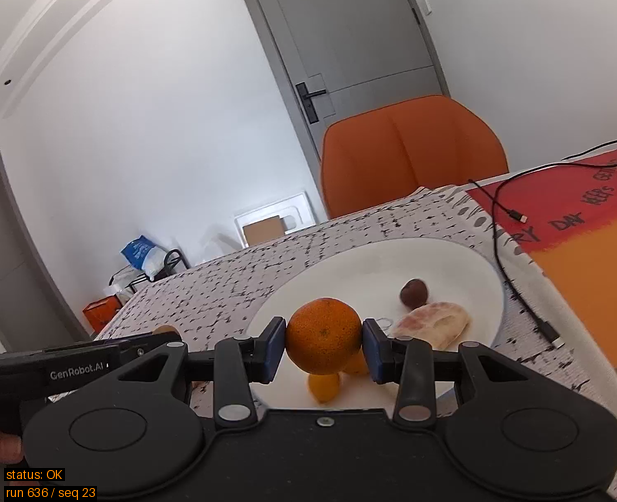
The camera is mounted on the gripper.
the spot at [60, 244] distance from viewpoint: 203.7 centimeters.
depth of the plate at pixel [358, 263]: 30.4 centimeters.
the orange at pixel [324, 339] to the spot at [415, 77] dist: 171.1 centimeters.
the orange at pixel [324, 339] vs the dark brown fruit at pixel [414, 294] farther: The dark brown fruit.
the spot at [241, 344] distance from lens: 9.5 centimeters.
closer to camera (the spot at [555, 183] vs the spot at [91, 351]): The spot at [91, 351].
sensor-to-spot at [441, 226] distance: 35.9 centimeters.
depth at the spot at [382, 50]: 136.1 centimeters.
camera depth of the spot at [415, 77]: 140.5 centimeters.
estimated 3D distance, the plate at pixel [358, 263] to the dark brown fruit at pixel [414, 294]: 7.7 centimeters.
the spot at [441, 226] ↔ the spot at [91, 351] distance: 37.3 centimeters.
